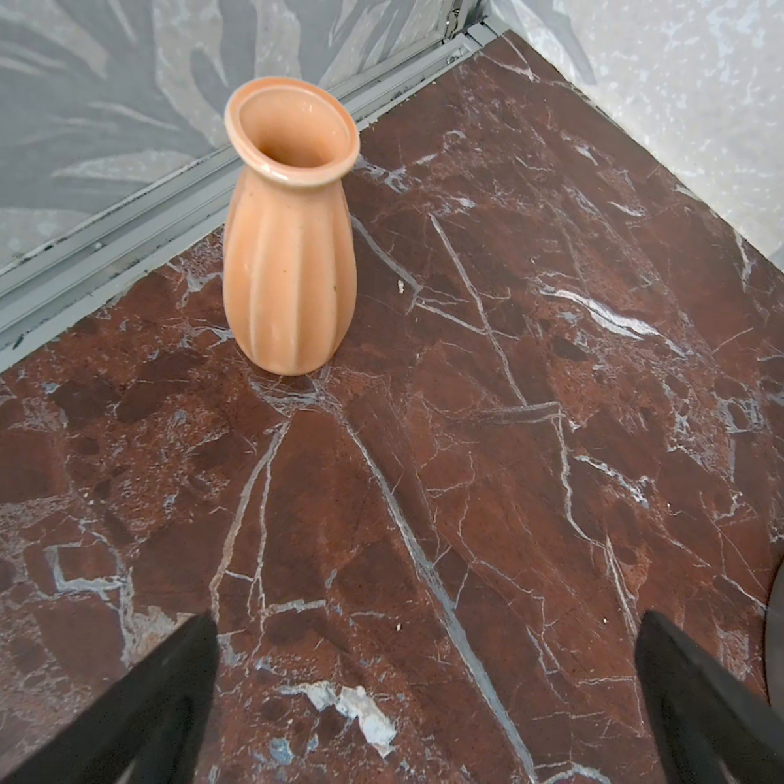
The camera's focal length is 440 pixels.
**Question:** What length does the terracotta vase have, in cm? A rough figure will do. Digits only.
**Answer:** 12

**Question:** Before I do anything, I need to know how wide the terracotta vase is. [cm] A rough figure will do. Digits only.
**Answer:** 4

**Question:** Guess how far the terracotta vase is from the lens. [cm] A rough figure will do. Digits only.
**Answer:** 16

